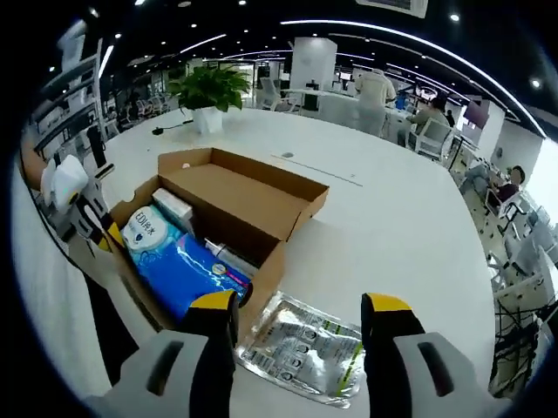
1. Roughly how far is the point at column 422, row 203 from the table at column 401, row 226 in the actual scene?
18 cm
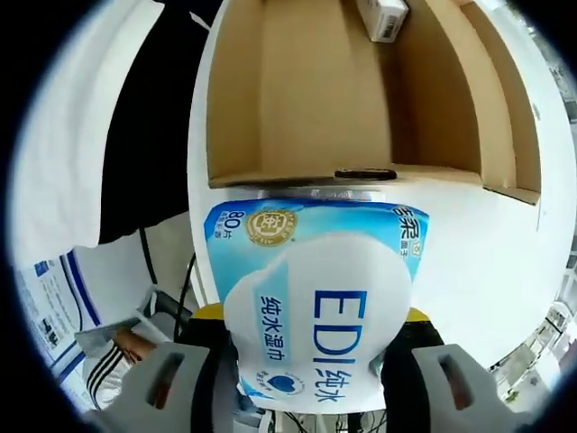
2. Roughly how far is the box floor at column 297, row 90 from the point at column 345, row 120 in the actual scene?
6 cm
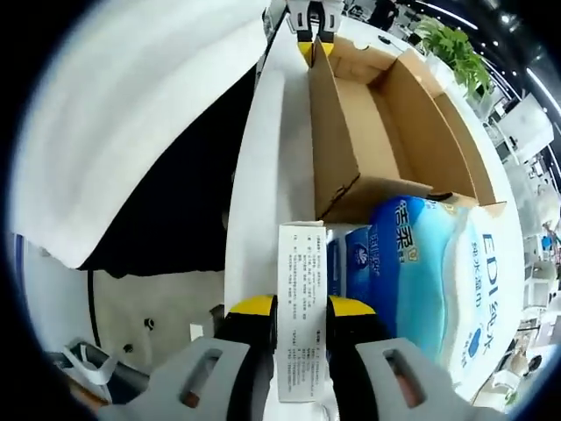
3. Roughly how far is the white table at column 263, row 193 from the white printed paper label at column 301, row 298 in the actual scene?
11 cm
